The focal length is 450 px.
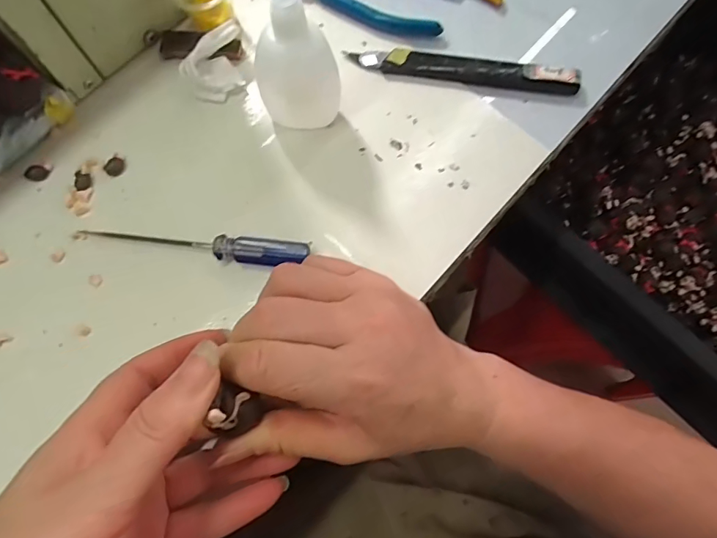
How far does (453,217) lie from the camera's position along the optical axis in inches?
10.18

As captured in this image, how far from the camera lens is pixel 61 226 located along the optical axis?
0.830 feet

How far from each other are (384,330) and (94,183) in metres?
0.193

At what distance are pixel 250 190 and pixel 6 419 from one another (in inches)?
6.75

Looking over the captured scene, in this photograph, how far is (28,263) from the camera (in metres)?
0.247

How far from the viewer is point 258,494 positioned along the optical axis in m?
0.207

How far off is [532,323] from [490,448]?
529 millimetres

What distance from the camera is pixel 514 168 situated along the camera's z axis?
0.875ft

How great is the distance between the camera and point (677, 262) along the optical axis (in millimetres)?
512

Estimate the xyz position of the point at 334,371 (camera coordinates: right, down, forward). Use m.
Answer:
(-0.009, 0.040, 0.176)

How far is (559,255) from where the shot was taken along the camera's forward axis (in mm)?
473

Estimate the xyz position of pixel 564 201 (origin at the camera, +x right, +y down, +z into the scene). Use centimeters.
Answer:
(24.4, -8.0, 53.1)

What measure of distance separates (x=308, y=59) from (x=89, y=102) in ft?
0.483

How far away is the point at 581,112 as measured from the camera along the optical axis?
279 millimetres

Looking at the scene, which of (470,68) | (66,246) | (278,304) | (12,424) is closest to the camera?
(278,304)

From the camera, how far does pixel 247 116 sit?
274 mm

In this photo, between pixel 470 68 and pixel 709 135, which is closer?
pixel 470 68

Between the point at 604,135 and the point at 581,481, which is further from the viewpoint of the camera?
the point at 604,135

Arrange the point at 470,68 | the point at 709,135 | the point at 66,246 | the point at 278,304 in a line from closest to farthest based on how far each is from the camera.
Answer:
the point at 278,304
the point at 66,246
the point at 470,68
the point at 709,135

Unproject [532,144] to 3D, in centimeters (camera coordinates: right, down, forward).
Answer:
(10.5, -7.5, 27.1)

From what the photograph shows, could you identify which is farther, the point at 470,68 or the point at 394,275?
the point at 470,68

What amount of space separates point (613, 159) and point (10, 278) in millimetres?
627

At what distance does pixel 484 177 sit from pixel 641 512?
0.203 meters
